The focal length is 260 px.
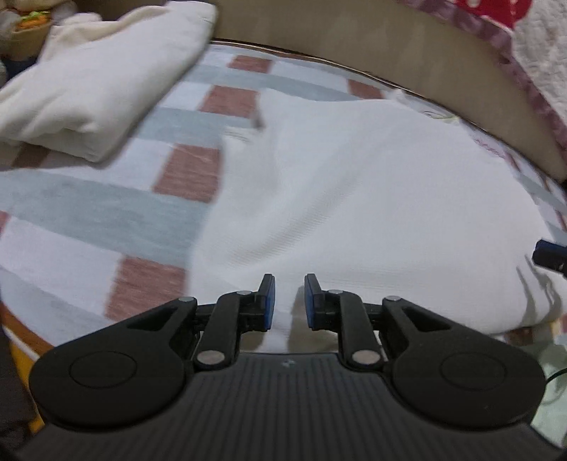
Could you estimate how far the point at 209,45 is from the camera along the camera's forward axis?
0.411 meters

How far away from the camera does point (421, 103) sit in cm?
45.2

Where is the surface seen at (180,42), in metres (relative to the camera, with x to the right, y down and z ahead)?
(-0.163, -0.271, 0.311)

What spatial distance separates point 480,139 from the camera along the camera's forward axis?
447 mm

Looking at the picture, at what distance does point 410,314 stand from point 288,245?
0.137m

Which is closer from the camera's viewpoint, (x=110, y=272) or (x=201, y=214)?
(x=110, y=272)

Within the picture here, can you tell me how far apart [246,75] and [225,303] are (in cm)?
37.6

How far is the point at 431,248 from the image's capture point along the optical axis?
232mm

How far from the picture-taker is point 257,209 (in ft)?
0.755

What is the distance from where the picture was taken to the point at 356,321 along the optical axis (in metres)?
0.080

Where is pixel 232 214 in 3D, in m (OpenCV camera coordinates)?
(-0.047, -0.006, 0.224)

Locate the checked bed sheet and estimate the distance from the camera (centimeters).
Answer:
(88, 210), 20.0 centimeters

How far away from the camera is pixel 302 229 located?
0.734ft

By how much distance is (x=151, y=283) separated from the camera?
0.603 feet

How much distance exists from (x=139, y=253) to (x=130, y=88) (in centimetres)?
18.3

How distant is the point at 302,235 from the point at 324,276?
0.039 m

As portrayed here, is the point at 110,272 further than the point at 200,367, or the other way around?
the point at 110,272

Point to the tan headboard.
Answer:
(390,60)
